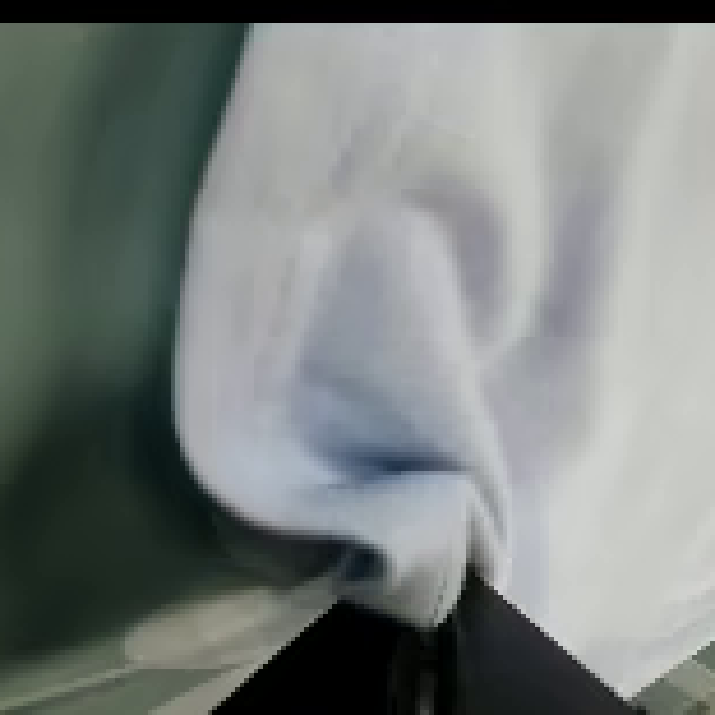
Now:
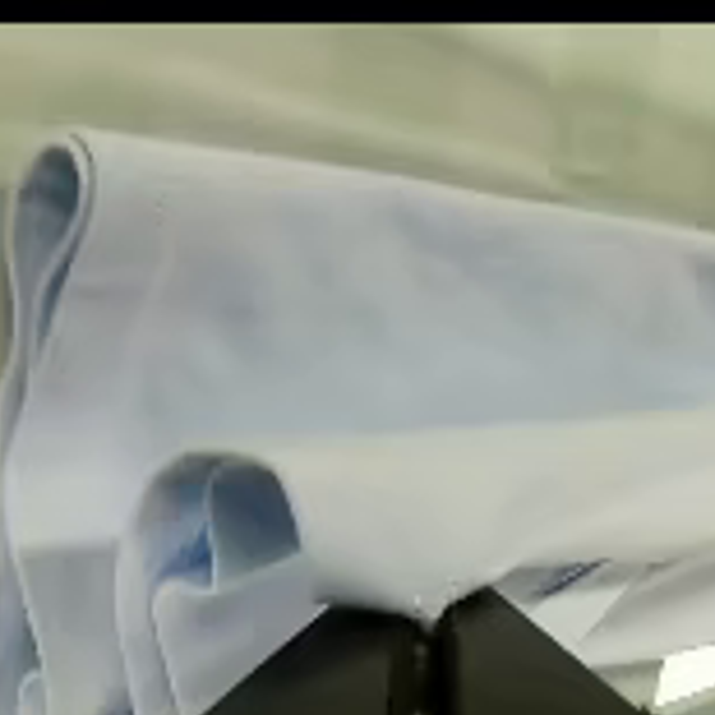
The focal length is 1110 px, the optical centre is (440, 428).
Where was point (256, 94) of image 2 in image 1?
out of view
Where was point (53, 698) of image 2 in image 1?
out of view
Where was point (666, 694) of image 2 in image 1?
out of view
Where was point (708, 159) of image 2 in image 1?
out of view
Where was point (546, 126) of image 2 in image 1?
out of view
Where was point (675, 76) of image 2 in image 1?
out of view
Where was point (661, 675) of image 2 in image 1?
out of view
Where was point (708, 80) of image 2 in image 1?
out of view
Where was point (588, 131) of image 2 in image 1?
out of view
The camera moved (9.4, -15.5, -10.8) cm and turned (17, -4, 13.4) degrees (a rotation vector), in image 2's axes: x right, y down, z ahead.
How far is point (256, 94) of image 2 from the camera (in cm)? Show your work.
In image 1: out of view, so can't triangulate
Depth ≈ 22.3 cm
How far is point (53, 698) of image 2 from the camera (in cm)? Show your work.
In image 1: out of view, so can't triangulate
Depth ≈ 21.4 cm
